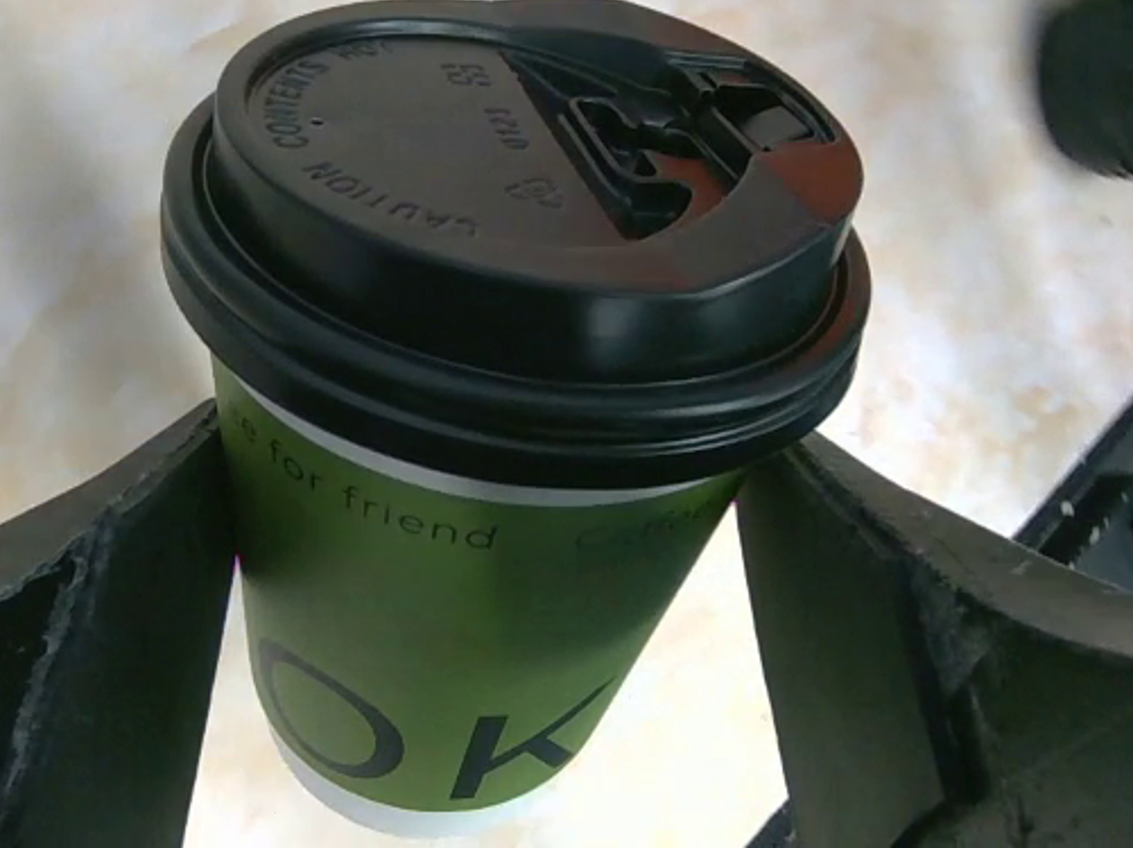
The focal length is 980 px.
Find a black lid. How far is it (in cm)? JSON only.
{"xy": [512, 254], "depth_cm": 9.0}
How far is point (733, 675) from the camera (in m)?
0.330
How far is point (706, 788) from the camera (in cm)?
32.1
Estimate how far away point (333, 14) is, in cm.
12.7
